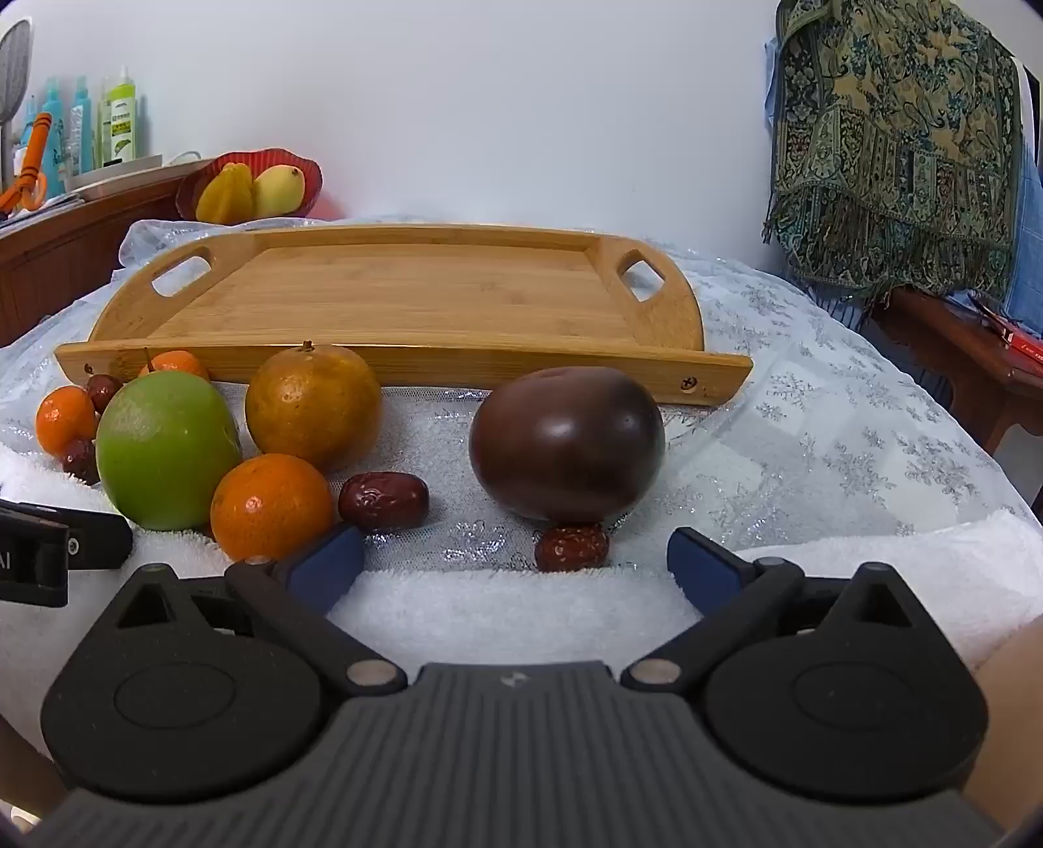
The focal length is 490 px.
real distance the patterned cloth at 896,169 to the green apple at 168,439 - 35.9 inches
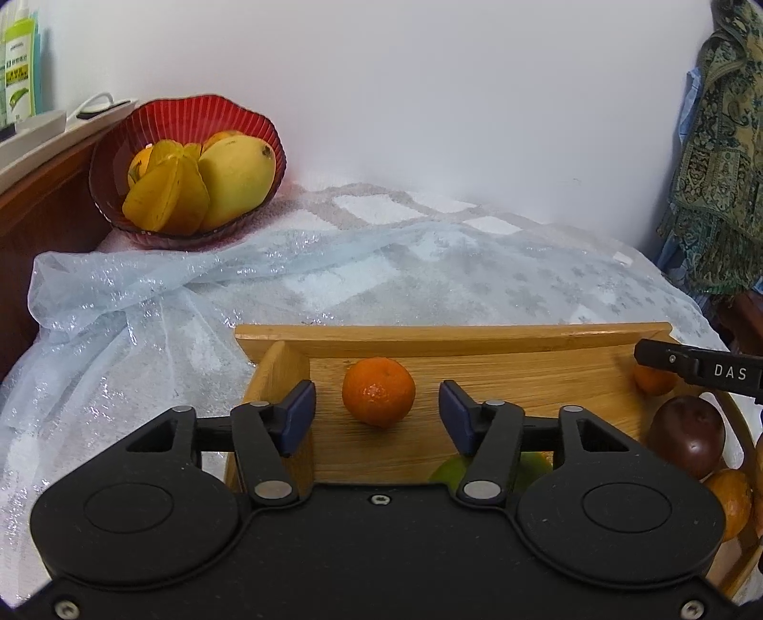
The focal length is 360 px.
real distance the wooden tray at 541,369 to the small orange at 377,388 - 5.1 inches
